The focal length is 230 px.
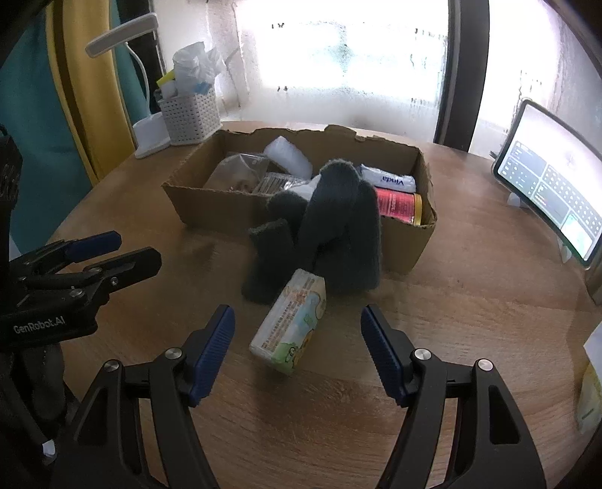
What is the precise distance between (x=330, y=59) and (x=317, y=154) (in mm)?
302

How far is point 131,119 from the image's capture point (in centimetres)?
40.2

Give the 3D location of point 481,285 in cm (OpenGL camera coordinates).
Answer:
(18.1, -3.8, -17.5)

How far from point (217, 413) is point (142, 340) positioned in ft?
0.318

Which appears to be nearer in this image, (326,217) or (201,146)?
(326,217)

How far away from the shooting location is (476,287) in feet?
0.575

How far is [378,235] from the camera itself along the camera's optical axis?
0.145 meters

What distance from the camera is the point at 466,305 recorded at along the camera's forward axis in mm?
166

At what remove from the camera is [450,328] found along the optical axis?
0.510ft

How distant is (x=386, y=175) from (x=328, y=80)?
0.363 m

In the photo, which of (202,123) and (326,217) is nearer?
(326,217)

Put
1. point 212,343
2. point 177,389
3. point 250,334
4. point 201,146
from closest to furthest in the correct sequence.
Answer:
point 177,389 < point 212,343 < point 250,334 < point 201,146

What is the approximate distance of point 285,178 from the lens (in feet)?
0.773

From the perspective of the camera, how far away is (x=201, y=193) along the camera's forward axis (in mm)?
187

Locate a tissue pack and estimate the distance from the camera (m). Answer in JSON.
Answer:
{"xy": [291, 319], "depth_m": 0.131}

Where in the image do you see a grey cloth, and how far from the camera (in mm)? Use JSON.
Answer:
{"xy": [338, 233], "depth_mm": 155}

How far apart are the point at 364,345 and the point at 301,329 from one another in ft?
0.197

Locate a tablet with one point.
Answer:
(549, 188)

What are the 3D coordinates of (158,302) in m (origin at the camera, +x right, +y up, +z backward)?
(-0.134, -0.053, -0.189)

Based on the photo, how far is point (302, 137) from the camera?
24.4cm
